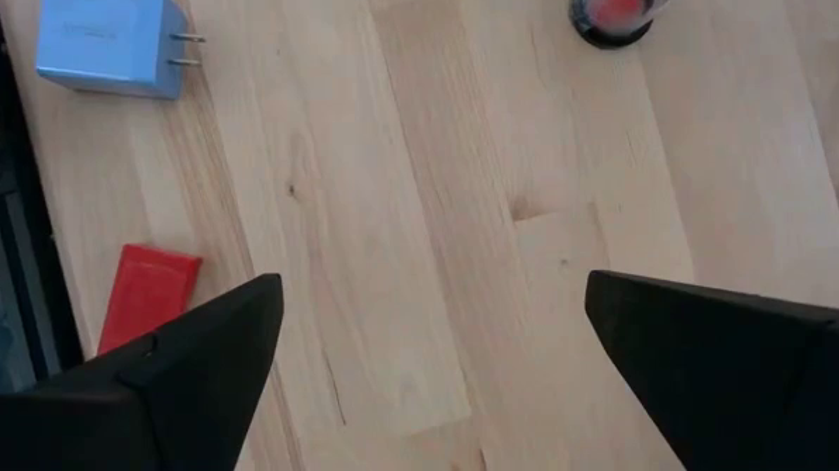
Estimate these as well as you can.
(1) Can you tell me the distance from the gripper's fingers to the red block seen at (147, 291)? I need it in centimetres.
Solution: 17.6 cm
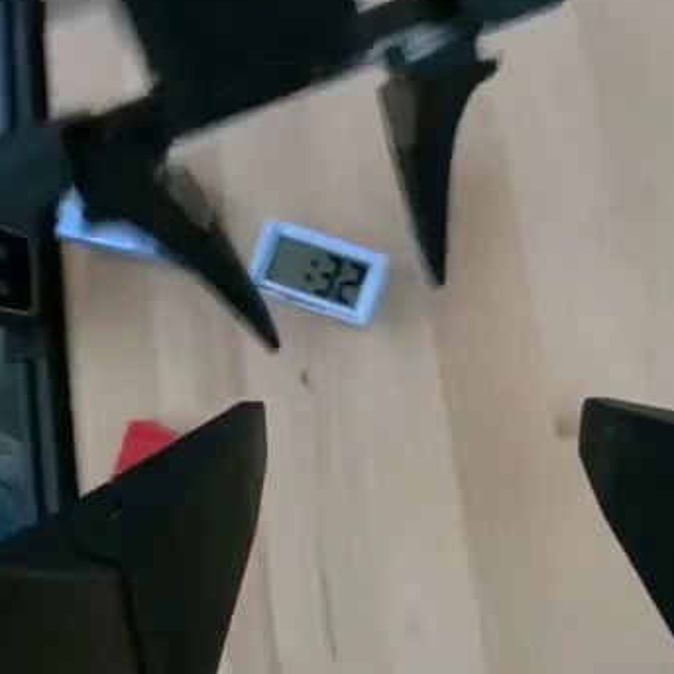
(2) Can you tell me the distance from the gripper's fingers to the small white digital display seen at (321, 276)? I need it in centimetres.
Solution: 19.8 cm
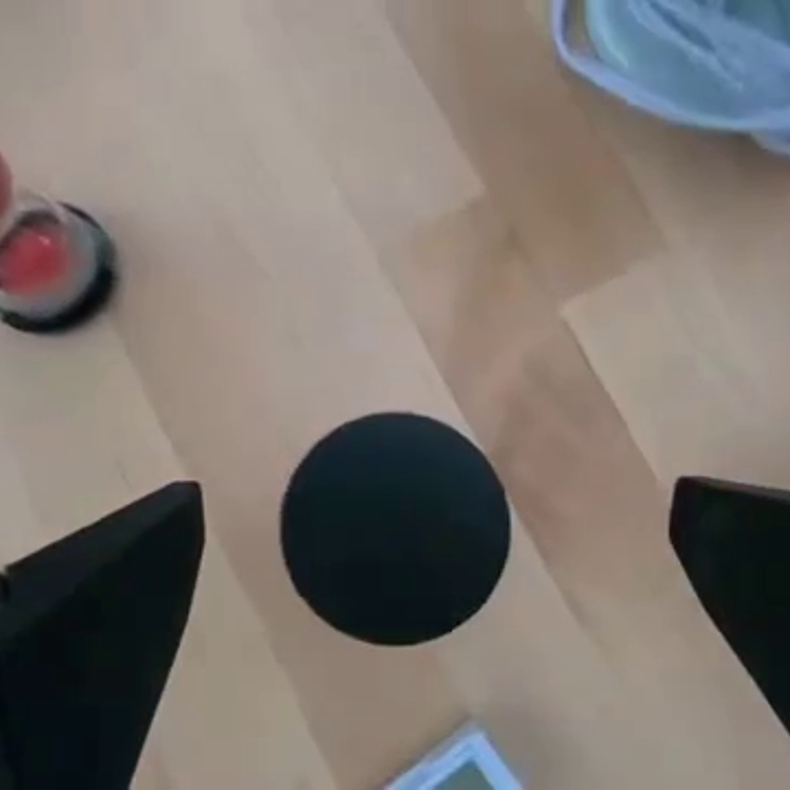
(3) Can you tell me the distance from the gripper's fingers to the black-capped sand timer seen at (398, 527)? I need it in centimetres.
Solution: 3.5 cm
